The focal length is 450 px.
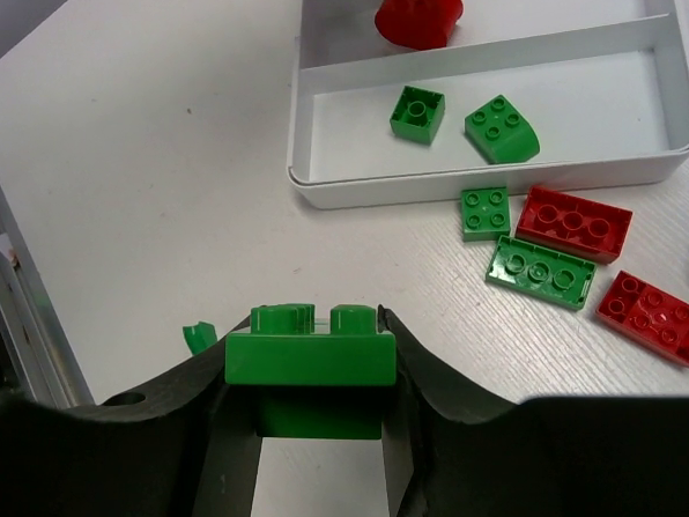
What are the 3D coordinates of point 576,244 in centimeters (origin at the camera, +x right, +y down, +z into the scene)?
(14.8, -0.9, 28.7)

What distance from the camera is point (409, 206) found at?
348mm

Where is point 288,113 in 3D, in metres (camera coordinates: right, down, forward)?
(-0.049, -0.127, 0.401)

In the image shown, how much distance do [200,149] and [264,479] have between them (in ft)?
0.94

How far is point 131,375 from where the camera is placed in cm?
37.1

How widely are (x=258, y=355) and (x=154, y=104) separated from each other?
1.417ft

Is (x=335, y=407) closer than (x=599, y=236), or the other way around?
(x=335, y=407)

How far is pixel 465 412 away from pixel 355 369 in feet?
0.09

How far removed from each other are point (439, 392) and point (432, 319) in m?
0.25

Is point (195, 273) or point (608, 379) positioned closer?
point (608, 379)

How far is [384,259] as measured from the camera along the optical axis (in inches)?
13.46

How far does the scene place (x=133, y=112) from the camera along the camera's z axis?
0.45 m

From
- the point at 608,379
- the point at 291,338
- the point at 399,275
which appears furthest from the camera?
the point at 399,275

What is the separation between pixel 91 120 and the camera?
1.525 feet

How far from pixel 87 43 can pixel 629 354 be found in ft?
1.95

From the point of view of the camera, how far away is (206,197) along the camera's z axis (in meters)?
0.40

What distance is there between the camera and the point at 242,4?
453 mm

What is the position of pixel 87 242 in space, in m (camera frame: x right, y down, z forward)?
(-0.241, -0.015, 0.423)

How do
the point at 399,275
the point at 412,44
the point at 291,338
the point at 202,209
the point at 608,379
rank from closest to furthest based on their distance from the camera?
the point at 291,338 < the point at 608,379 < the point at 399,275 < the point at 412,44 < the point at 202,209

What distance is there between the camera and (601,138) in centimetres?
31.9

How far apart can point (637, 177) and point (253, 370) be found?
30.6 cm

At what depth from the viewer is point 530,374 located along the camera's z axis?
29.4 cm

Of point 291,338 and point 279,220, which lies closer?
point 291,338
